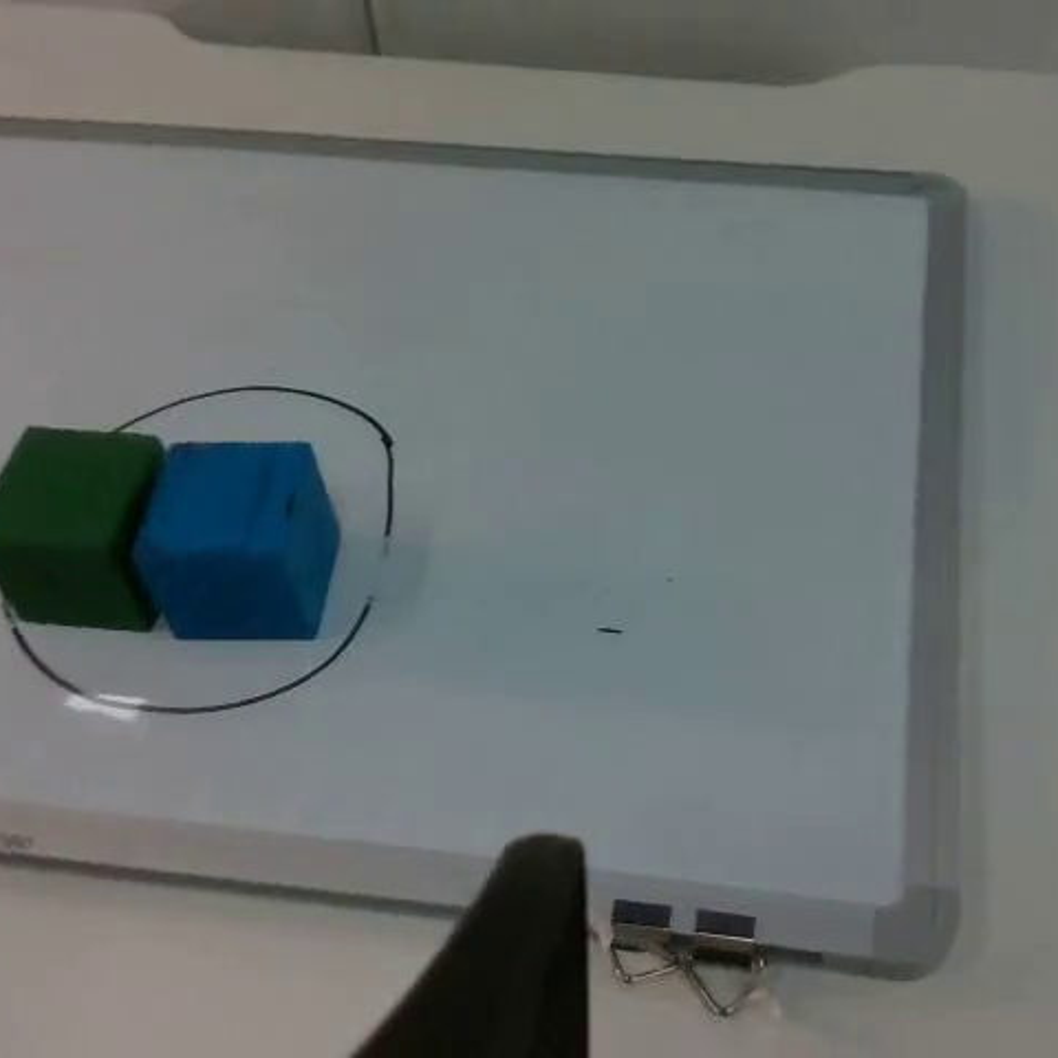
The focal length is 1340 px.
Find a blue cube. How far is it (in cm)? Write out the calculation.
Location: (236, 541)
Opposite edges: (137, 541), (338, 541)
Apparent span = 338 - 137 = 201 px
Real span ≈ 7.2 cm
Distance = focal length × real span / apparent span = 1340 × 7.2 / 201 = 48.0 cm
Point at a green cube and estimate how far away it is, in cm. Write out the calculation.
Location: (56, 527)
Opposite edges: (58, 622), (71, 431)
Apparent span = √((71 - 58)² + (622 - 431)²) = 191 px
Real span ≈ 6.7 cm
Distance = focal length × real span / apparent span = 1340 × 6.7 / 191 = 47.0 cm
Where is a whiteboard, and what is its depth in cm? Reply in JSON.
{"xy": [638, 375], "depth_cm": 56.2}
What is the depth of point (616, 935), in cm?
40.8
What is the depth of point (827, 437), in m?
0.537
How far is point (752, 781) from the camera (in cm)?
43.7
